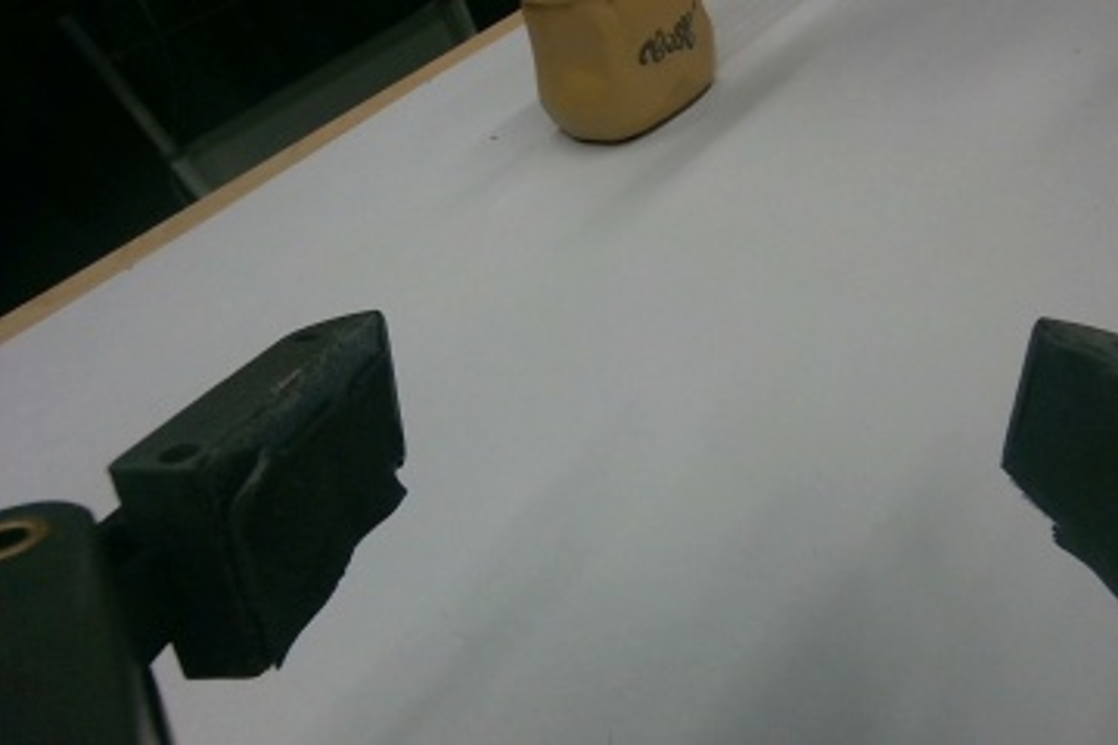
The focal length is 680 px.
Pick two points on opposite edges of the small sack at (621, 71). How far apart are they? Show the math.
Physical span ≈ 7.8 cm
Opposite edges: (538, 71), (712, 71)
Apparent span = 712 − 538 = 174 px
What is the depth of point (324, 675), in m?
0.153
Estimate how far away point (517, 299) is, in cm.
23.8
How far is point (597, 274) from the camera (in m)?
0.236
